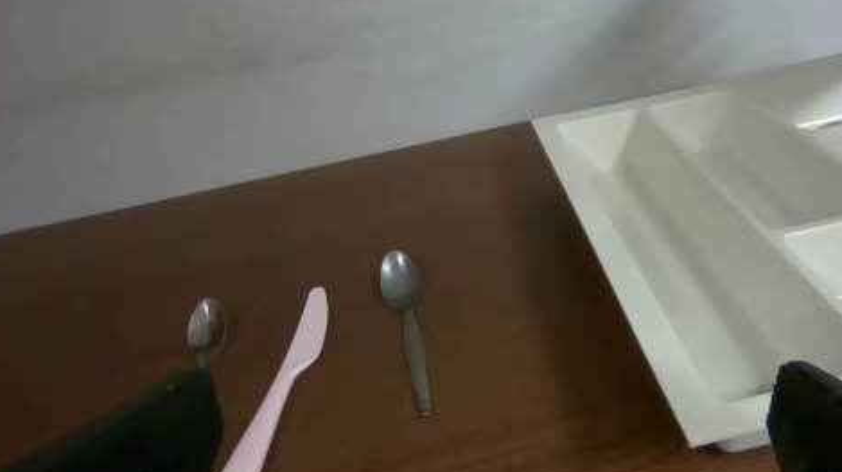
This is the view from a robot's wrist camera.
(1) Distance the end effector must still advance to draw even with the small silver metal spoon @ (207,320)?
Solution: 0.248 metres
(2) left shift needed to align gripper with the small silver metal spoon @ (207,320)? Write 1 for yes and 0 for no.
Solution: 1
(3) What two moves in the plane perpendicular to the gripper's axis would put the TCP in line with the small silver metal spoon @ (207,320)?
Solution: left 0.201 metres; down 0.185 metres
